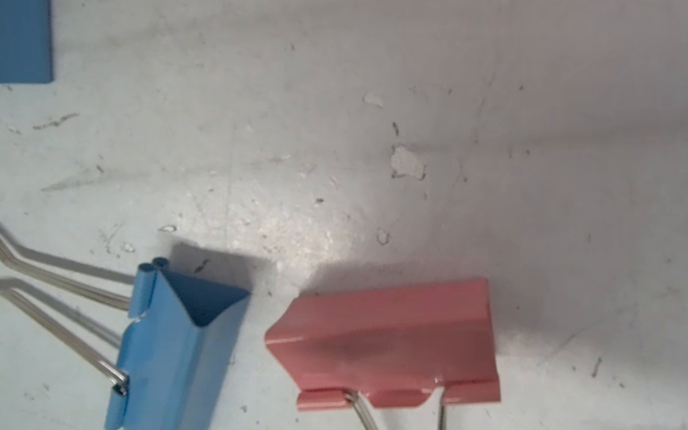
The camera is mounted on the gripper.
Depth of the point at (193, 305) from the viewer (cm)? about 12.8 cm
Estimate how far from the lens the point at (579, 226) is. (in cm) about 10.4 cm
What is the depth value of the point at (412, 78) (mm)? about 107 mm
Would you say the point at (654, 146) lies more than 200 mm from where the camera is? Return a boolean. false
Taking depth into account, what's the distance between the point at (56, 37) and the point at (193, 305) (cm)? about 6.7 cm
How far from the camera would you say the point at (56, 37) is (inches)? about 5.1 in
